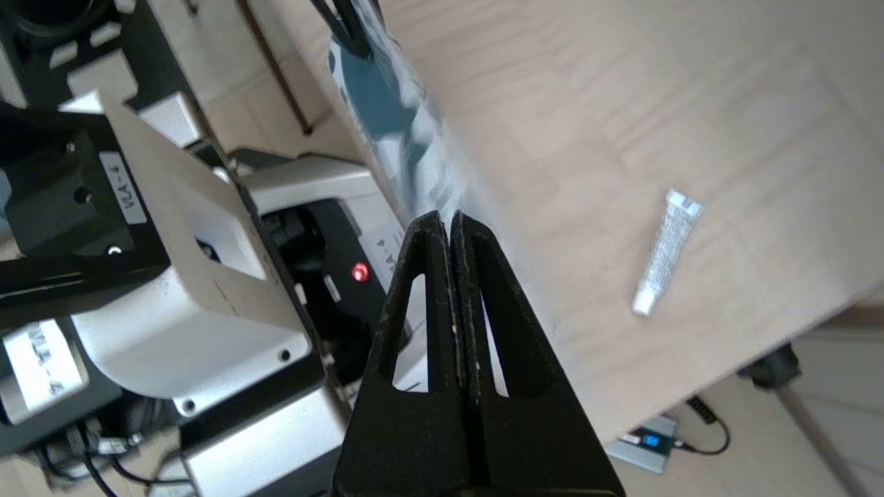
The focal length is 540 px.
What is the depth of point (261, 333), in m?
0.393
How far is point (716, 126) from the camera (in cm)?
32.3
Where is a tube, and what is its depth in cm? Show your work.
Location: (685, 209)
Endpoints: (634, 311), (687, 198)
Apparent span = √((687 - 634)² + (311 - 198)²) = 125 px
Physical span ≈ 7.3 cm
Distance = focal length × physical span / apparent span = 540 × 7.3 / 125 = 31.5 cm
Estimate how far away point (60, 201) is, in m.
0.254
